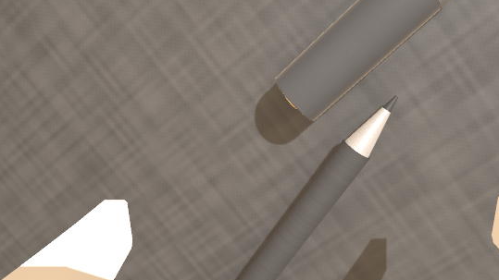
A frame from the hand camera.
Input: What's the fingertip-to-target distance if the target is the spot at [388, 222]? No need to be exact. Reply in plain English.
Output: Measured from the fingertips, the spot at [388, 222] is 62 mm away.
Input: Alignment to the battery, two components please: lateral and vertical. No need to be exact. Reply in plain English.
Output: The lateral and vertical move bringing the gripper in line with the battery is 22 mm to the right and 52 mm up.
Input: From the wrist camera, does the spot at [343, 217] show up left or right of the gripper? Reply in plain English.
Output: The lateral correction needed for the spot at [343, 217] is to the right.
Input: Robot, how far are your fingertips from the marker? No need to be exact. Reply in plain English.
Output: The distance from the fingertips to the marker is 45 mm.
